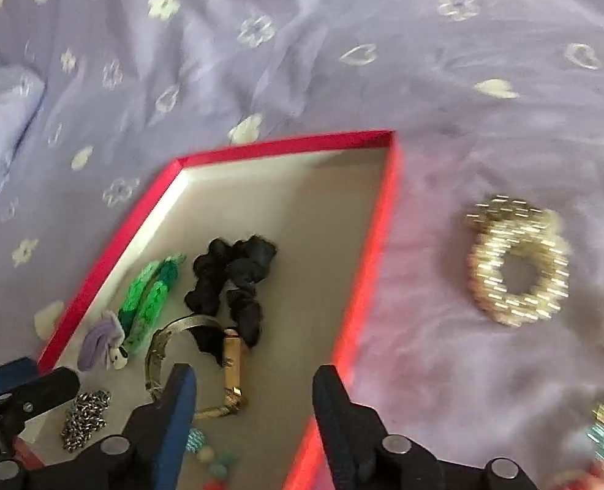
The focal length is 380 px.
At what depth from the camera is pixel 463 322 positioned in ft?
0.576

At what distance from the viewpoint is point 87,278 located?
0.851ft

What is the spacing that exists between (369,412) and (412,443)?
0.052ft

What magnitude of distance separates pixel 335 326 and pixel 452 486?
5.08 inches

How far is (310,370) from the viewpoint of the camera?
0.592ft

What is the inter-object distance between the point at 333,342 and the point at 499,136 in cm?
19.3

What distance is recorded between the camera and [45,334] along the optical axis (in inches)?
10.08

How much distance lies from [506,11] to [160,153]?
0.427 metres

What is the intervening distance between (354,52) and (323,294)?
277mm

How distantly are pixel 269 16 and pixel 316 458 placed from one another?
461 mm

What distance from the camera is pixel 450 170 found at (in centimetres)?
24.5

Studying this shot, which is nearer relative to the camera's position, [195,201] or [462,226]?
[462,226]

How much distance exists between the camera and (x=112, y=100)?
475 millimetres

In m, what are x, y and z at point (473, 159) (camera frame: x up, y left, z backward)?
(0.061, -0.122, -0.241)

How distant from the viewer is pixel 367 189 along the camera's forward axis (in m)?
0.255

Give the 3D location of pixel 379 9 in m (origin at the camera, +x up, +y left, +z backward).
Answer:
(0.272, -0.098, -0.368)

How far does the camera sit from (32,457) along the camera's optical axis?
0.551 feet

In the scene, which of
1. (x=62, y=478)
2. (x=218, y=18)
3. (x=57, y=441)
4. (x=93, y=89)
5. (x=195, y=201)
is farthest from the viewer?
(x=93, y=89)

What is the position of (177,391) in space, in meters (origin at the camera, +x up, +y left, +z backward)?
(-0.040, 0.034, -0.095)

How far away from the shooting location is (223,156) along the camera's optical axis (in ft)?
1.052

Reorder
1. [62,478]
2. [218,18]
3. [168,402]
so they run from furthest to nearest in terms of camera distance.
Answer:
1. [218,18]
2. [168,402]
3. [62,478]

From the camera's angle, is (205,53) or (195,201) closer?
(195,201)

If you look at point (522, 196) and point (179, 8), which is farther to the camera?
point (179, 8)
